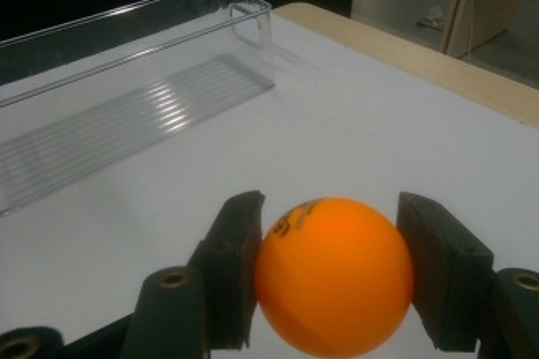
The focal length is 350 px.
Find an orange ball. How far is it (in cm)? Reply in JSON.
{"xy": [333, 272], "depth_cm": 7.0}
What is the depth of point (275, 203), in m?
0.243
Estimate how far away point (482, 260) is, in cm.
6.8
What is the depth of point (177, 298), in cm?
6.1
